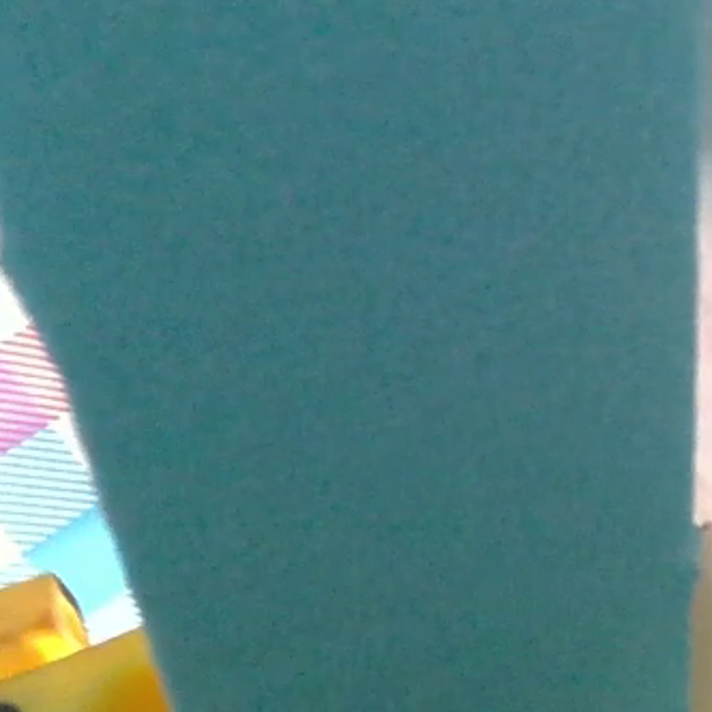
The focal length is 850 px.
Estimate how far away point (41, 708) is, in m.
0.064
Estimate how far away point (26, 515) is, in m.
0.771
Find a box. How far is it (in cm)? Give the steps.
Pixel: (359, 249)
Edge pixels: (18, 291), (693, 291)
Apparent span = 693 − 18 = 675 px
Real span ≈ 3.7 cm
Depth = focal length × real span ÷ apparent span = 850 × 3.7 ÷ 675 = 4.7 cm
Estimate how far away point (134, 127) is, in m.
0.042
